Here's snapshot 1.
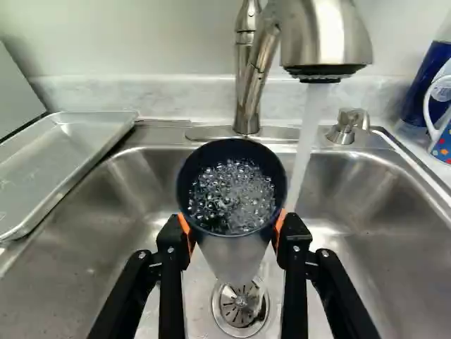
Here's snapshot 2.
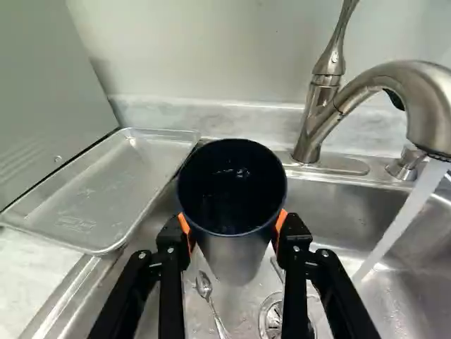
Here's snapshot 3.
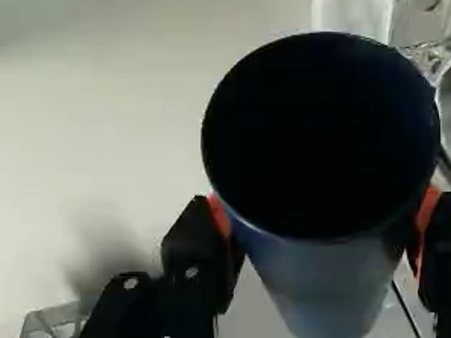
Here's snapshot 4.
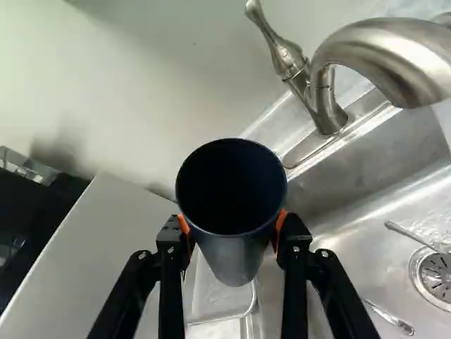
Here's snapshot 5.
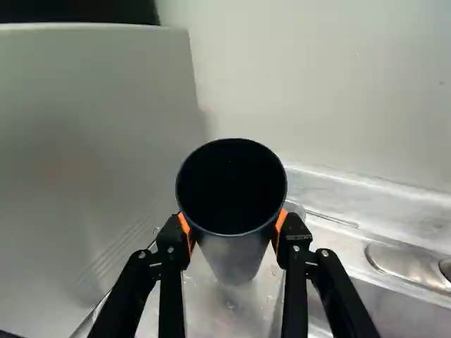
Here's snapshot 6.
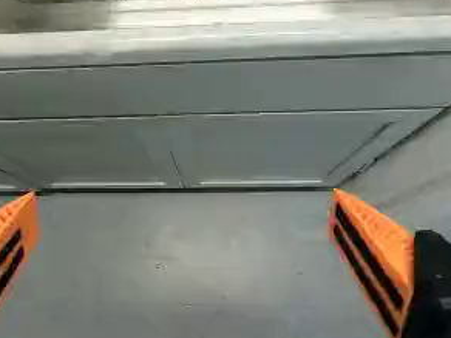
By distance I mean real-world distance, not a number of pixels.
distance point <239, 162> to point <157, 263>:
47.5 centimeters.
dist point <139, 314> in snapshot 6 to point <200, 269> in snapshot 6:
21.6 centimeters.
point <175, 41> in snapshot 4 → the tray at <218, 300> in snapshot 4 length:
53.4 centimeters.
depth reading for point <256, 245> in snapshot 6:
119.3 centimeters.
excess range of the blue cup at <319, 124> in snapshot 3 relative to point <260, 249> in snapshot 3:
4.0 centimeters.
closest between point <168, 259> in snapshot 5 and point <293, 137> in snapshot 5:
Point <168, 259> in snapshot 5.
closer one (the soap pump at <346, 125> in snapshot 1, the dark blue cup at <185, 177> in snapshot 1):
The dark blue cup.
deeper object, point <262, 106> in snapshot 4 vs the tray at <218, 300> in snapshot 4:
Point <262, 106> in snapshot 4.
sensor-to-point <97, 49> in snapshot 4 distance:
32.6 centimeters.
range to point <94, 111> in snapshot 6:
55.1 centimeters.
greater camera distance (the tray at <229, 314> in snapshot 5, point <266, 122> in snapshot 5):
Point <266, 122> in snapshot 5.
